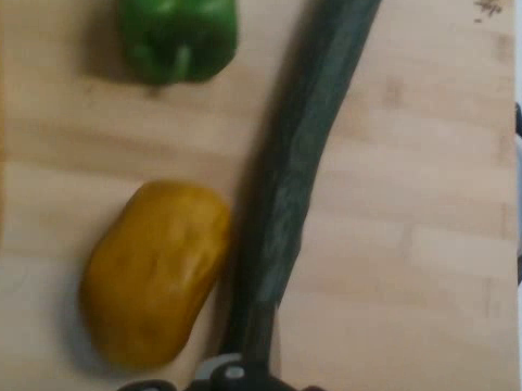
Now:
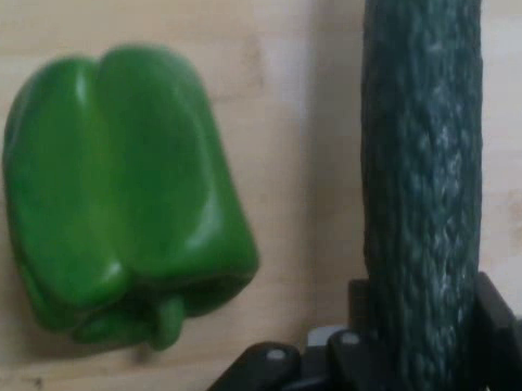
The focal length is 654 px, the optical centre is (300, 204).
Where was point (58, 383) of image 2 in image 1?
[101, 91]
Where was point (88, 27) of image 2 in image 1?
out of view
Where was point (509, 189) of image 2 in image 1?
[388, 74]
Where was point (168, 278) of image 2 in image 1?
[192, 19]
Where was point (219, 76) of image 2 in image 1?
out of view
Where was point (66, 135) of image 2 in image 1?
out of view
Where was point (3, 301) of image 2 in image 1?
[81, 39]
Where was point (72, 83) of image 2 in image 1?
out of view
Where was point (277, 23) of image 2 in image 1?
out of view
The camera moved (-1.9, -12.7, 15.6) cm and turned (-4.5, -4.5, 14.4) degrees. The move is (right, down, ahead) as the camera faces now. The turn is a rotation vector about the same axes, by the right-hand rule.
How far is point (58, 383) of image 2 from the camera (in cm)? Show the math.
Match in image 1: (101, 91)
Lens distortion: small
With the camera's turn undone = (101, 91) rotated by (4.5, 4.5, -14.4) degrees = (125, 88)
Parallax in y = 88 − 383 = -295 px
Pixels from centre = 88 − 204 = -116 px
Depth = (focal length × move down − pixels from centre × move ahead) / parallax = (654 × (-12.7) − (-116) × 15.6) / (-295) = (-8305.8 − (-1809.6)) / (-295) = -6496.2 / (-295) = 22.0 cm
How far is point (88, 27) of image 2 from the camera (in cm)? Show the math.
Match in image 1: out of view, so can't triangulate
Depth by eye ≈ 25.2 cm
